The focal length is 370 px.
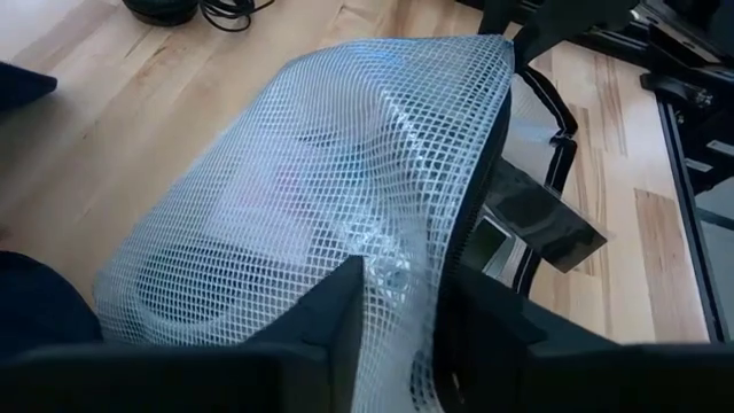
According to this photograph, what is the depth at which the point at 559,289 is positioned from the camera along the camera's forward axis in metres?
0.30

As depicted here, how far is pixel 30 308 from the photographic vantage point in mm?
172

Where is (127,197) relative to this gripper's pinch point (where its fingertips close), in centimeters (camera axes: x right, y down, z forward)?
(-18.8, -2.8, 16.1)

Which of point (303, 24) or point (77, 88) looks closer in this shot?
point (77, 88)

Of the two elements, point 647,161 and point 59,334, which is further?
point 647,161

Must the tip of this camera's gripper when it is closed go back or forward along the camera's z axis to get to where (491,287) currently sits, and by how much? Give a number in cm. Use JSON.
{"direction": "back", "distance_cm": 2.9}

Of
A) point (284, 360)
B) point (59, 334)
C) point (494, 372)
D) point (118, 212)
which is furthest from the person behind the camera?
point (118, 212)

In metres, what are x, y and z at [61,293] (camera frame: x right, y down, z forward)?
(-0.157, 0.042, 0.187)

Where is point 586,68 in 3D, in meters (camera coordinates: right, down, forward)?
(0.275, -0.180, 0.467)

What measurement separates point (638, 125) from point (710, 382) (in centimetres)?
49.7

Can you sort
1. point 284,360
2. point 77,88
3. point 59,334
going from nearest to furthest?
point 284,360 < point 59,334 < point 77,88

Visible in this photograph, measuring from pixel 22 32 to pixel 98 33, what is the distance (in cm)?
5.6

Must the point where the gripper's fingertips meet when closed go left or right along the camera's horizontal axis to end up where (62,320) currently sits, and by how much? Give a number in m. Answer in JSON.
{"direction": "left", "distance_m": 0.153}

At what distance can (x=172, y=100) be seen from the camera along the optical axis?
321 millimetres

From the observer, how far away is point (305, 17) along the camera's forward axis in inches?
16.09

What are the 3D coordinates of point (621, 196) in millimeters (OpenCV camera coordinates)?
(251, -13, 368)

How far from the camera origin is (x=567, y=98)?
0.43 meters

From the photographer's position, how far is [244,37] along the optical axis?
0.38m

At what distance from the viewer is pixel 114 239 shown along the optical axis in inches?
10.01

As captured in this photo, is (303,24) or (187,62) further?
(303,24)

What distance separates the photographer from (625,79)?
47.0cm

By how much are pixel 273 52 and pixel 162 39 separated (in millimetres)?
104

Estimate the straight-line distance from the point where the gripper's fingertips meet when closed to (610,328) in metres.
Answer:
0.27

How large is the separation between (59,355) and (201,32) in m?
0.41

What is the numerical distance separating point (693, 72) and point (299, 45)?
498 mm

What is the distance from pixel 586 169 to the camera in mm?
377

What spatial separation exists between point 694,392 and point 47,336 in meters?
0.22
